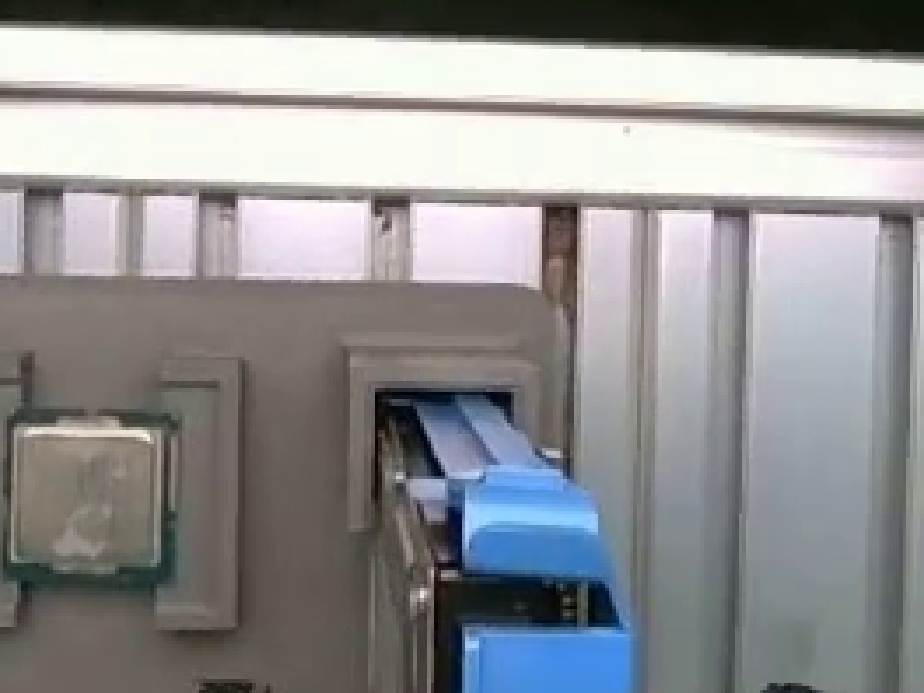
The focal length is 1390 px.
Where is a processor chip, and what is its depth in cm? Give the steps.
Pixel: (92, 474)
Edges: (91, 414), (91, 579)
Size in the image = 579 - 414 = 165 px
Real size ≈ 3.6 cm
Distance from the camera = focal length * real size / size in the image = 1390 * 3.6 / 165 = 30.3 cm
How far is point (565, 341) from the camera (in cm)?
32.4
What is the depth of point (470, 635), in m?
0.161
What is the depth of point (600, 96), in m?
0.322
